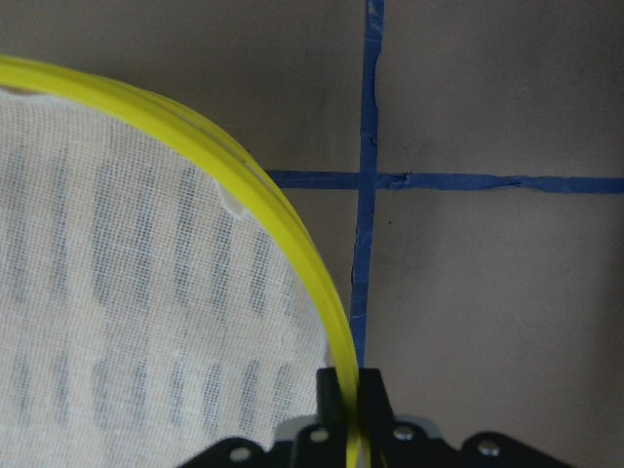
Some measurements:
> Which has more distance from the camera: pixel column 80, row 56 or the top tier seen at column 283, row 234?
pixel column 80, row 56
> Which has more distance from the camera: pixel column 49, row 378 or pixel column 544, row 31?
pixel column 544, row 31
> Which has more distance from the camera: pixel column 254, row 347 or pixel column 403, row 195?
pixel column 403, row 195
> Which has more distance from the camera: pixel column 381, row 415 or pixel column 83, row 312?
pixel column 83, row 312
